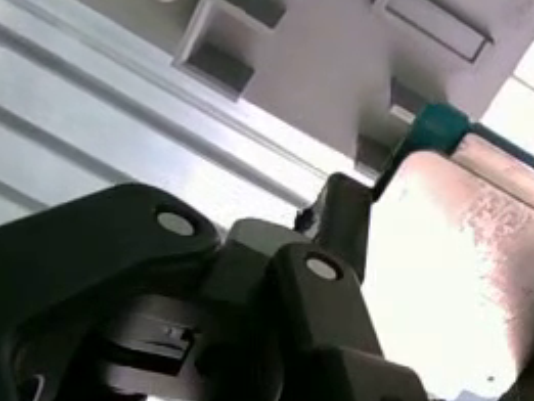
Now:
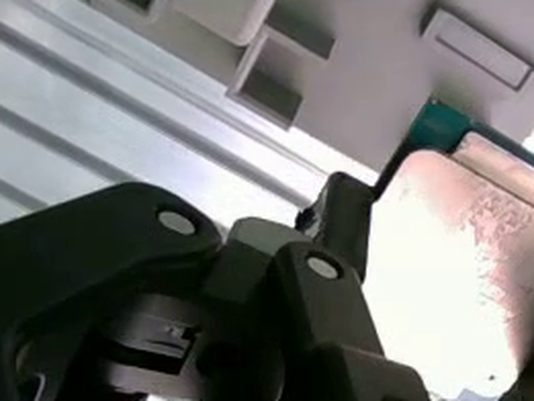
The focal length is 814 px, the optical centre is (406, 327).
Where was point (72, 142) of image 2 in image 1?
[32, 121]
